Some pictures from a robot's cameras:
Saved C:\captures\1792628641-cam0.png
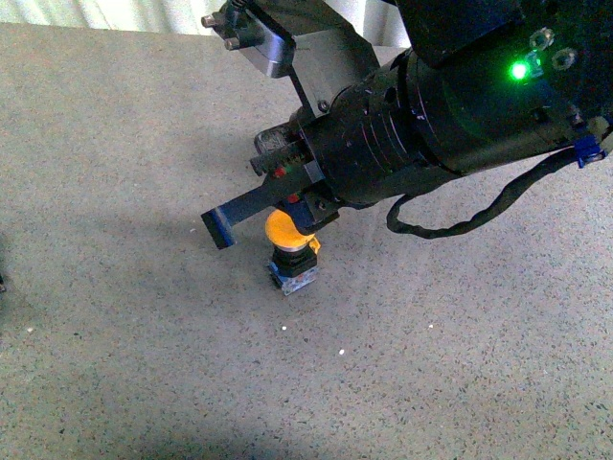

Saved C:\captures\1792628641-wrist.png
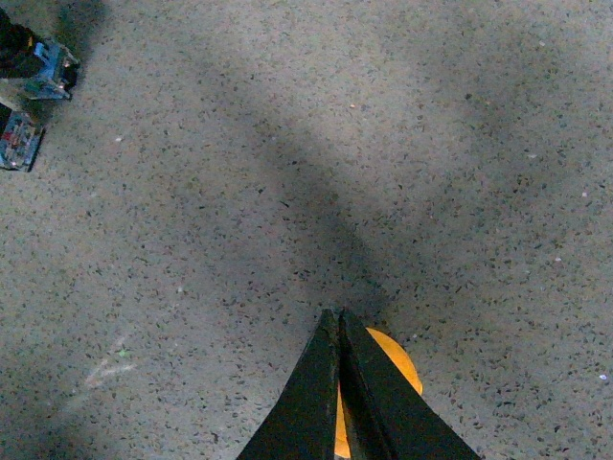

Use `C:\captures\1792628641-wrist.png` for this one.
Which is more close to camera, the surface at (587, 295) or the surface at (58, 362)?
The surface at (587, 295)
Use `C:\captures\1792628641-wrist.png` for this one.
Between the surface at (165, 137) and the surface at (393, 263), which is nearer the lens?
The surface at (393, 263)
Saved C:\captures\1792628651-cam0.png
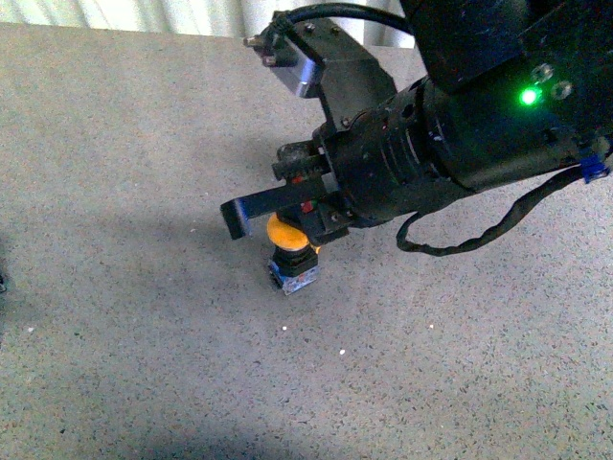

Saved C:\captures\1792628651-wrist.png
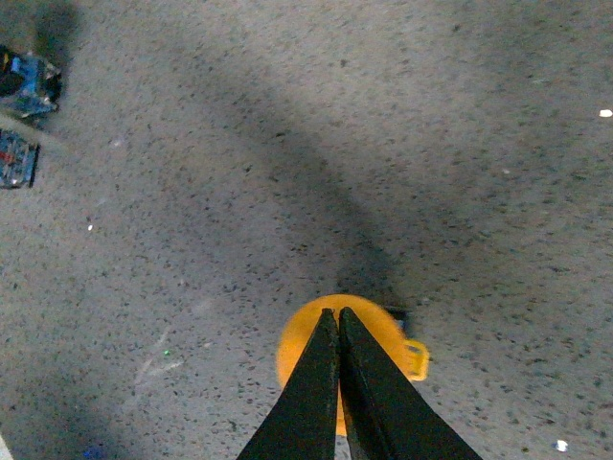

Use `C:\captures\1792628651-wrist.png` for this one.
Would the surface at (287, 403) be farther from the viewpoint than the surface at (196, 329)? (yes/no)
No
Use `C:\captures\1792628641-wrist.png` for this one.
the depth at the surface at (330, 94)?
209 mm
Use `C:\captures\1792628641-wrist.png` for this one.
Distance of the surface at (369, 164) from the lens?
197 mm
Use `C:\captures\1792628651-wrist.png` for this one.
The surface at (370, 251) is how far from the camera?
174 mm
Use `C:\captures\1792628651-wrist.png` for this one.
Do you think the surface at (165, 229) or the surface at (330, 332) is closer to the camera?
The surface at (330, 332)
